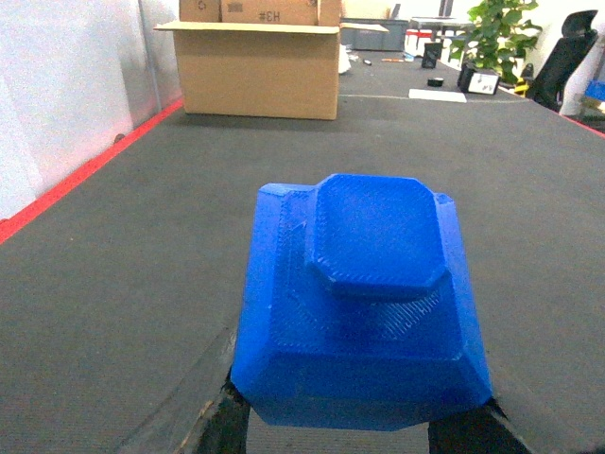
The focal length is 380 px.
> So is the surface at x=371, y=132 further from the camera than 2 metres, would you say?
No.
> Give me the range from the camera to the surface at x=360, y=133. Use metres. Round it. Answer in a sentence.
From the viewpoint of this photo, the surface at x=360, y=133 is 1.03 metres away.
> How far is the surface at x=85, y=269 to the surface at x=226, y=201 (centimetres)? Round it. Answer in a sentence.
The estimated distance from the surface at x=226, y=201 to the surface at x=85, y=269 is 25 centimetres.
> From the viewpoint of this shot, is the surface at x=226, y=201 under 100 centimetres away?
Yes.
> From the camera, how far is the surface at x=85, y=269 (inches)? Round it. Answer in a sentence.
The range from the camera to the surface at x=85, y=269 is 20 inches.
